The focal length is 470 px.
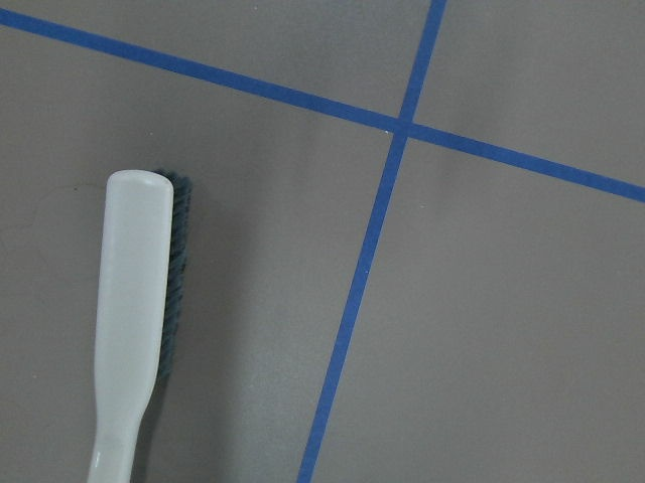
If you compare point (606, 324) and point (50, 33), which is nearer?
point (50, 33)

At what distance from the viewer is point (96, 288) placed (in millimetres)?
326

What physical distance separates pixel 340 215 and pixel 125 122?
0.521ft

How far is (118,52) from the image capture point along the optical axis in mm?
310

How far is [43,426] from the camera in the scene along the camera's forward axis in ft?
1.10

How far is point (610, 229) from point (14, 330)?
0.43 metres

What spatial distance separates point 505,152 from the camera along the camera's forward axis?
1.059 feet

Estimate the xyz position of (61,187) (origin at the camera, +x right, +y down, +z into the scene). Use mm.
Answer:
(-179, -36, 319)

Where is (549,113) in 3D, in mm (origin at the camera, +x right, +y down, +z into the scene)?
(156, -88, 322)

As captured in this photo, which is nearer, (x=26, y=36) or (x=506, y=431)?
(x=26, y=36)

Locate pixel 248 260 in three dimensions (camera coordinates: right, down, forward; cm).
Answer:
(-5.3, 1.4, 32.7)

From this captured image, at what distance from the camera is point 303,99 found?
1.037ft

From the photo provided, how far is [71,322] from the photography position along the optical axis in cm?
32.8

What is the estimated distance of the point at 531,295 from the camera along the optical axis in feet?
1.10

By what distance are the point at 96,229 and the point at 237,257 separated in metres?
0.10

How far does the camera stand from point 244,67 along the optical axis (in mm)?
314

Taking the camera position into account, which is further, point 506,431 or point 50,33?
point 506,431

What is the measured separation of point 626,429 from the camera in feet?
1.14

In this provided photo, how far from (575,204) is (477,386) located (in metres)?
0.15

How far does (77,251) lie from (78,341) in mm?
65

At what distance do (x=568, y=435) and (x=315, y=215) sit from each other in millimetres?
249
